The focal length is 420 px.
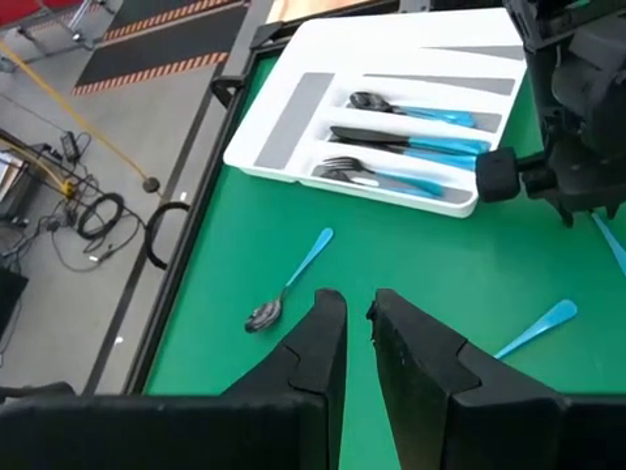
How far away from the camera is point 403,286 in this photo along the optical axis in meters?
0.486

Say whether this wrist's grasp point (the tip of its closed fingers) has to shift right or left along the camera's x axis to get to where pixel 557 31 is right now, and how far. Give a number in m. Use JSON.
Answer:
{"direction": "right", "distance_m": 0.158}

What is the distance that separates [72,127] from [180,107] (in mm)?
1013

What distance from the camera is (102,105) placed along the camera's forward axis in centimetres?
290.3

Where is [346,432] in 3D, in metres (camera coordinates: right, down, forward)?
(0.035, 0.207, 0.438)

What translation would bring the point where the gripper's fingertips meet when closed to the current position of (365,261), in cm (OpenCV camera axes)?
(5.4, 1.3, 41.3)

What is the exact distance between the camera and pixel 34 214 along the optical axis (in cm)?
262.2

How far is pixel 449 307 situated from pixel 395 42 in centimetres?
42.1

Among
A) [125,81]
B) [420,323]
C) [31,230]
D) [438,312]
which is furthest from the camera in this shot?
[125,81]

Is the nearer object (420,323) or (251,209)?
(420,323)

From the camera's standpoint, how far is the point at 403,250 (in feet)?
1.662

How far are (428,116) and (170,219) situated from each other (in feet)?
4.925

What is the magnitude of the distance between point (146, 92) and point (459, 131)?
8.669ft

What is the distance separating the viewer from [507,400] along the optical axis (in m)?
0.056

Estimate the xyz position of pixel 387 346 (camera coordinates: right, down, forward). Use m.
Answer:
(0.016, 0.024, 0.089)

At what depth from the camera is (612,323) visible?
15.03 inches

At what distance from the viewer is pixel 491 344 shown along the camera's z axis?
41.8 centimetres

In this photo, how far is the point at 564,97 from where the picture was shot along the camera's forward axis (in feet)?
0.968

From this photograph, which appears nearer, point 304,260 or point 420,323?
point 420,323

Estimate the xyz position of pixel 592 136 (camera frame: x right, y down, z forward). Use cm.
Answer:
(18.5, -6.5, 27.5)

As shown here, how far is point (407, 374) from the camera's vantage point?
7.6 centimetres

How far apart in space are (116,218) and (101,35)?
2085 mm

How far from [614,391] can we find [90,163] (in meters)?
2.855

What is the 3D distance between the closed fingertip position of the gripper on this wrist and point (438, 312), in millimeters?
373

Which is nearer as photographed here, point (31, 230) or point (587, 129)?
point (587, 129)

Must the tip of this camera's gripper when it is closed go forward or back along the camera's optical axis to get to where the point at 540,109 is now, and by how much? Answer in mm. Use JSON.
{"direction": "forward", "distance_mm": 244}

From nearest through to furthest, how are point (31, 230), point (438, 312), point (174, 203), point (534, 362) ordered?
point (534, 362), point (438, 312), point (174, 203), point (31, 230)
